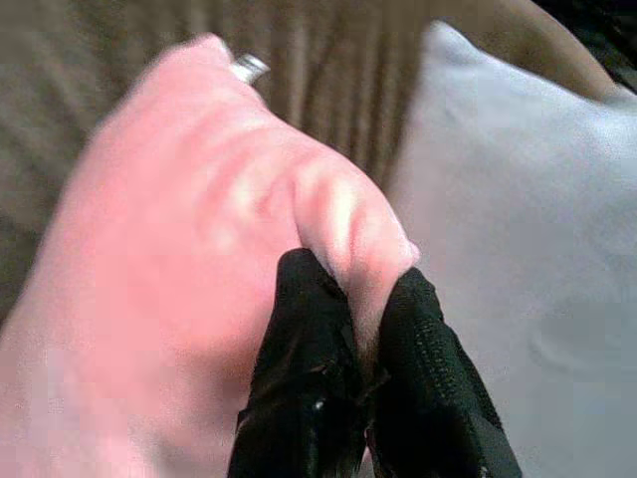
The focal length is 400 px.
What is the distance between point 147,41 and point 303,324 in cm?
35.4

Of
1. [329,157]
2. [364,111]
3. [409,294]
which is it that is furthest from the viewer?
[364,111]

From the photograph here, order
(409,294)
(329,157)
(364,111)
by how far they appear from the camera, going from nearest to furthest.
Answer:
(409,294) → (329,157) → (364,111)

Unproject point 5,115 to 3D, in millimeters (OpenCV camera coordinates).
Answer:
(-233, -88, 297)

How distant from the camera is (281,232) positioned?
10.7cm

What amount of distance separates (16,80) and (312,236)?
322 millimetres

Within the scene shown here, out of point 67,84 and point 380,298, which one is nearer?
point 380,298

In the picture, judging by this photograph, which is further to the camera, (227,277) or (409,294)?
(227,277)

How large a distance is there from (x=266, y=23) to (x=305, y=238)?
13.30 inches

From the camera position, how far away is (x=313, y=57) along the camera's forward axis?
39.3 cm

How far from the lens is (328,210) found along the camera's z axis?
9.3cm

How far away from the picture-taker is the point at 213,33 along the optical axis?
357mm

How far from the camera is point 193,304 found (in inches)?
4.74

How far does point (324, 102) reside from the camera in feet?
1.351

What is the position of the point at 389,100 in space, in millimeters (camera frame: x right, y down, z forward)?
(74, -139, 419)

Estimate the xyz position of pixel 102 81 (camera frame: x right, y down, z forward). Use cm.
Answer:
(-18.0, -12.6, 33.2)

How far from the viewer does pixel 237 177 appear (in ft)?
0.450

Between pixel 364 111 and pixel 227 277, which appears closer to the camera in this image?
pixel 227 277

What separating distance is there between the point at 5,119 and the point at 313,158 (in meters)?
0.301

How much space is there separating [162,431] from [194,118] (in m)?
0.120

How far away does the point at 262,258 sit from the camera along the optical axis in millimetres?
110

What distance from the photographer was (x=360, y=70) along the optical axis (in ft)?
1.335

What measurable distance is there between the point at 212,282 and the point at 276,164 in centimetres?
4.3
